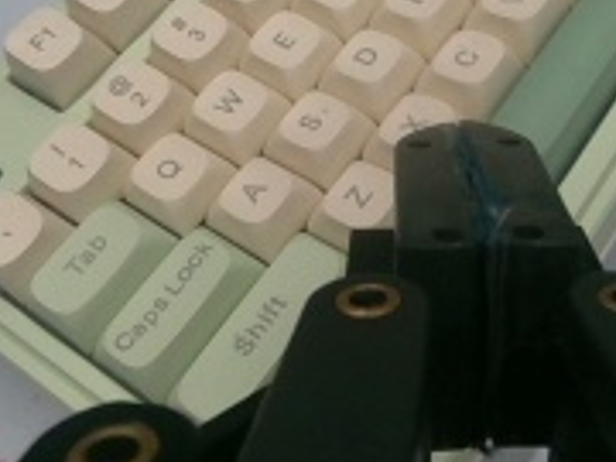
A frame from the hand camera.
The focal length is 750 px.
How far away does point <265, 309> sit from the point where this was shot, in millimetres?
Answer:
135
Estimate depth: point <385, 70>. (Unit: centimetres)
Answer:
15.3
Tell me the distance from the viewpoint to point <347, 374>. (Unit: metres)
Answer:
0.067
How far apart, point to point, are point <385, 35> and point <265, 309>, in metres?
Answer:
0.064
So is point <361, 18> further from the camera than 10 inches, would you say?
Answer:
no
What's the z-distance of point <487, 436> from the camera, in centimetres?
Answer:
8.7
